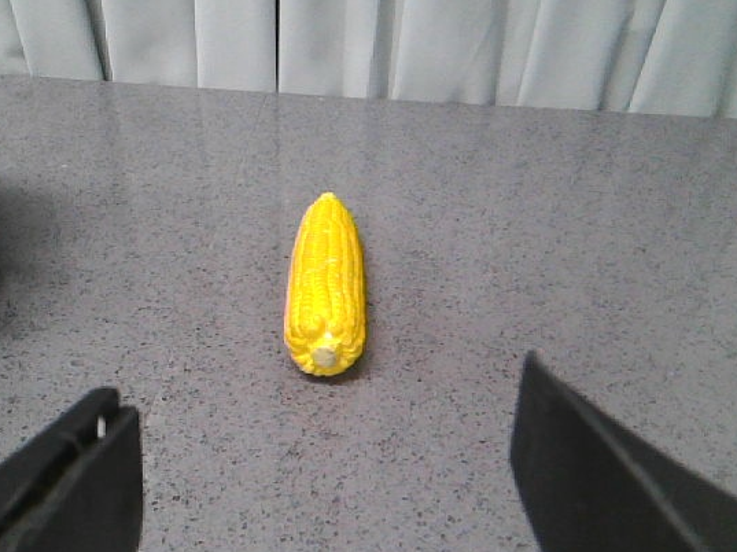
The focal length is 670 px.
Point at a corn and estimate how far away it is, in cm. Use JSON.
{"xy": [324, 312], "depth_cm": 38.6}
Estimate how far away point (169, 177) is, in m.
0.600
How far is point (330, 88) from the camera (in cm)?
76.2
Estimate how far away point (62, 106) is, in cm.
71.4
